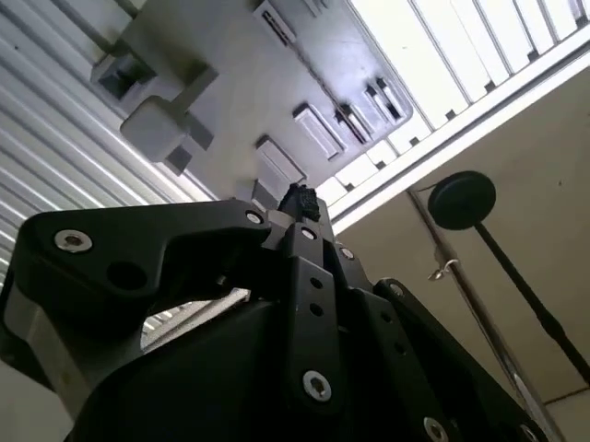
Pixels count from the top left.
Point 460,278 sits 51.4 centimetres from the camera.
In the real scene, point 265,316 and point 460,278 are separated by 49.8 centimetres, point to point.
Looking at point 447,29 and point 253,179, the one further back is point 253,179.
From the viewpoint of this photo, point 265,316 is 8.3 centimetres away.
Measured from the camera, point 554,191 is 129.6 centimetres away.
From the lens, point 69,308 is about 6.5 centimetres away.
The camera is separated from point 287,75 by 31.7 centimetres.
